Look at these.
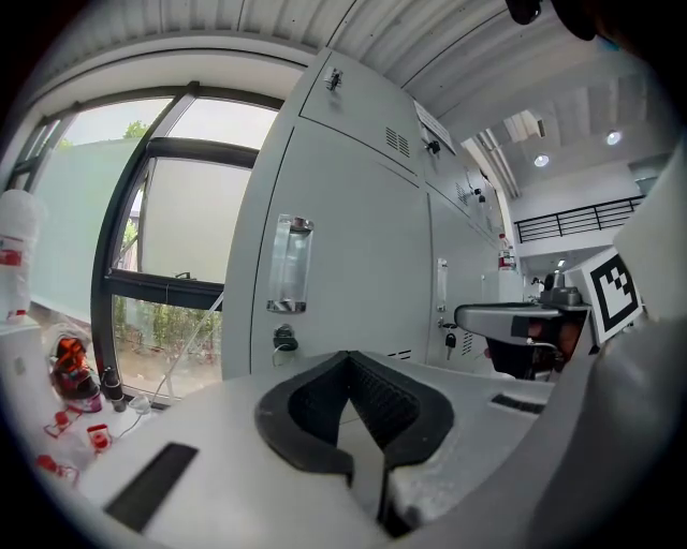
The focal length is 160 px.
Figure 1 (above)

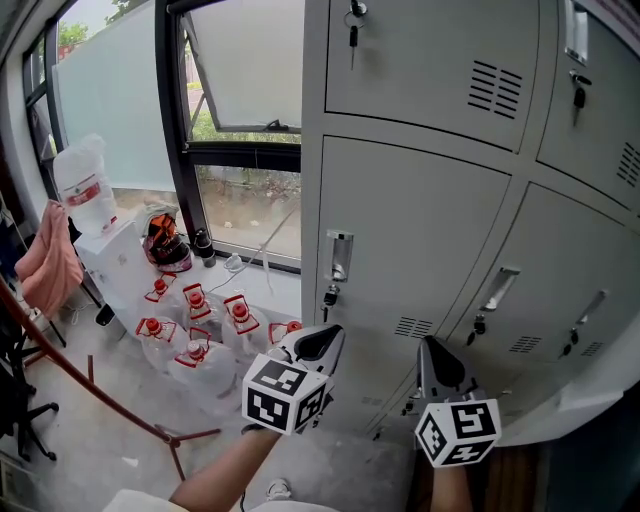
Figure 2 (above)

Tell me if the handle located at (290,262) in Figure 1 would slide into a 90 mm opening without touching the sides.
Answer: yes
